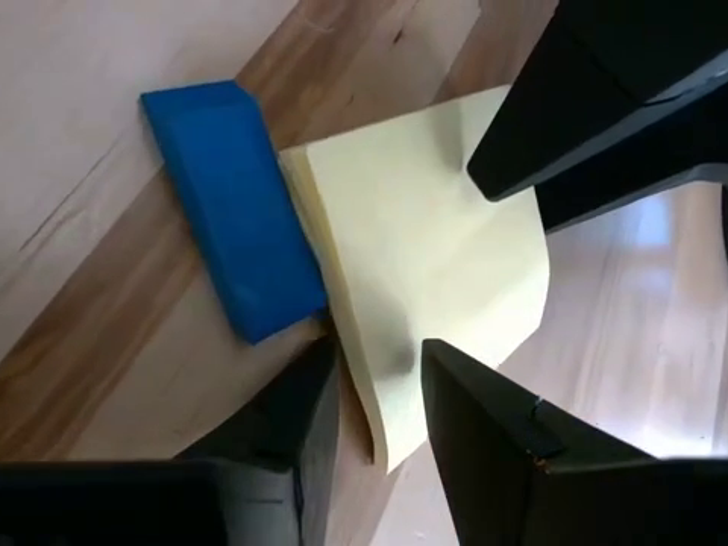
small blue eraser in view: Y
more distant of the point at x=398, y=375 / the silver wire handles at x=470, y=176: Silver wire handles not visible
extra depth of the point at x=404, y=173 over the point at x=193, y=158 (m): 0.03
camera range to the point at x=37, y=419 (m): 0.07
